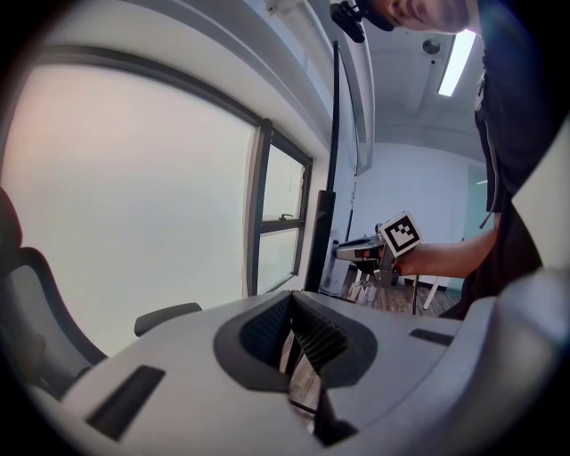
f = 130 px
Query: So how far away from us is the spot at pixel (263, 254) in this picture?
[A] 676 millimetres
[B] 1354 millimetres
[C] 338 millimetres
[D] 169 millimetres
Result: [B]
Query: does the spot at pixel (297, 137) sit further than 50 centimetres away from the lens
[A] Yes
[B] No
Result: [A]
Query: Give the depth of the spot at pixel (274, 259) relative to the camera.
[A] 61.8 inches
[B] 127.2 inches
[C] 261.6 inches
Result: [A]
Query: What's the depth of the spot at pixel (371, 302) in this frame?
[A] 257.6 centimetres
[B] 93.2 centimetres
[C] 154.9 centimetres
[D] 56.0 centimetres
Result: [C]
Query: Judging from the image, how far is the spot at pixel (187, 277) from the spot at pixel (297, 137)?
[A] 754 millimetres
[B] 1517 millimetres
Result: [B]
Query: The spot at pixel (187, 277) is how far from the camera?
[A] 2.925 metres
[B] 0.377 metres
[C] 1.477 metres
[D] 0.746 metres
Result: [D]
